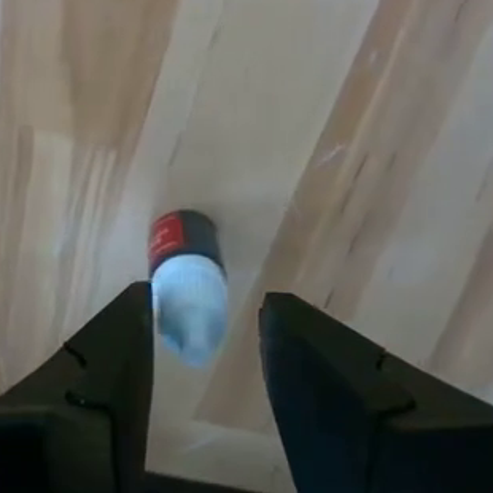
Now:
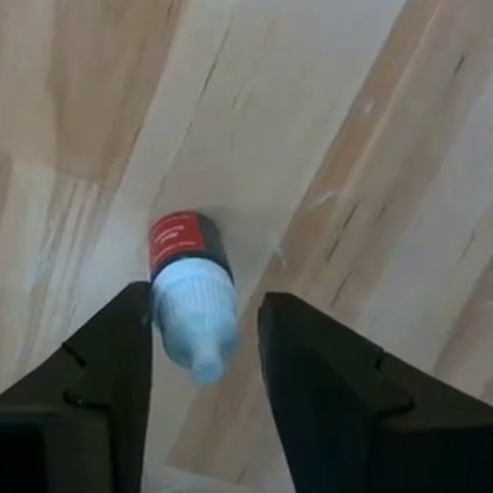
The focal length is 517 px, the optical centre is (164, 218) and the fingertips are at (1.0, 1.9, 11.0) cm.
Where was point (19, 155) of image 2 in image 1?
[39, 127]
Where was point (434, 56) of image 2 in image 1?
[435, 1]
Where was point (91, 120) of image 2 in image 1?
[104, 89]
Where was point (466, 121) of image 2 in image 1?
[472, 65]
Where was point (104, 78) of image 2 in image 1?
[113, 48]
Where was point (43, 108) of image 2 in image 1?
[58, 81]
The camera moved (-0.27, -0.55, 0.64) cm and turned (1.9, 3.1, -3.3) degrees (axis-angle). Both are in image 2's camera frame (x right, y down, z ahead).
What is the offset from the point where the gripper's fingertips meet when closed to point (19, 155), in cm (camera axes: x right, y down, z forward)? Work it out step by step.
In image 1: (39, 127)
Lens distortion: small
Without the rotation = (39, 127) rotated by (-1.9, -3.1, 3.3) degrees = (15, 135)
Shift in y = 135 - 155 = -20 px
Pixels from centre = 135 - 218 = -83 px
Depth = (focal length · move down - pixels from centre · move ahead) / shift = (517 · (-0.55) - (-83) · 0.64) / (-20) = (-284.35 - (-53.12)) / (-20) = -231.23 / (-20) = 11.6 cm
Right of the camera = (x - centre x) · depth / focal length = (19 - 164) · 11.6 / 517 = -3.3 cm
Down from the camera = (y - centre y) · depth / focal length = (155 - 218) · 11.6 / 517 = -1.4 cm
Offset = (right, down, depth) - fingertips = (-3.3, -1.4, 11.6) - (1.0, 1.9, 11.0) = (-4.3, -3.3, 0.6) cm
Between the fingers? no
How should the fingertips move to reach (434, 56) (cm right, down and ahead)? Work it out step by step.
In image 1: (435, 1)
Lens distortion: small
Without the rotation = (435, 1) rotated by (-1.9, -3.1, 3.3) degrees = (408, 41)
Shift in x = 408 - 434 = -26 px
Pixels from centre = 408 - 164 = 244 px
Depth = (focal length · move right - pixels from centre · move ahead) / shift = (517 · (-0.27) - 244 · 0.64) / (-26) = (-139.59 - 156.16) / (-26) = -295.75 / (-26) = 11.4 cm
Right of the camera = (x - centre x) · depth / focal length = (434 - 164) · 11.4 / 517 = 6.0 cm
Down from the camera = (y - centre y) · depth / focal length = (56 - 218) · 11.4 / 517 = -3.6 cm
Offset = (right, down, depth) - fingertips = (6.0, -3.6, 11.4) - (1.0, 1.9, 11.0) = (5.0, -5.5, 0.4) cm
Between the fingers? no
